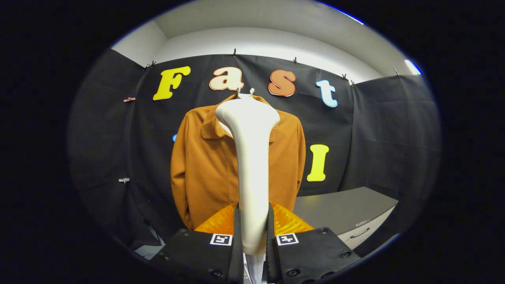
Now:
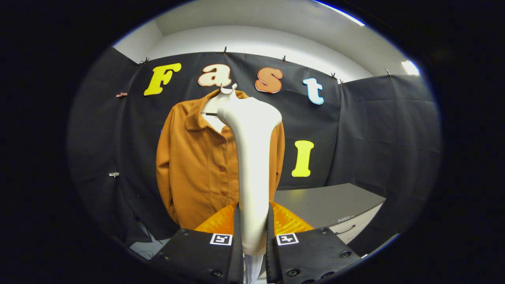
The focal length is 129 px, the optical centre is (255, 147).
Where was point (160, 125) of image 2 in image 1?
[172, 131]
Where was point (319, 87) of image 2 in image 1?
[332, 89]
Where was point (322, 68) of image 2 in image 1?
[333, 69]
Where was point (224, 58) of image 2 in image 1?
[234, 60]
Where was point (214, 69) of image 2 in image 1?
[225, 72]
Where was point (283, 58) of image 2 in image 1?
[294, 60]
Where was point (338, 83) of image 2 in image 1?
[349, 84]
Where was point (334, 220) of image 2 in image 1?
[352, 225]
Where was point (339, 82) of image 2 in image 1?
[350, 83]
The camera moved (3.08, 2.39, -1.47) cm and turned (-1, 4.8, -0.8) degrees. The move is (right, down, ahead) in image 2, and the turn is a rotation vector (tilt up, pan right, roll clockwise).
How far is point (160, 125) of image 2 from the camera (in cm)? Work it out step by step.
Same point in image 1: (172, 131)
Lens distortion: too large to triangulate
Estimated depth: about 65.2 cm
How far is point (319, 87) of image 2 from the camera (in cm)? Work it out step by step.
Same point in image 1: (332, 89)
Lens distortion: too large to triangulate
Estimated depth: about 88.5 cm
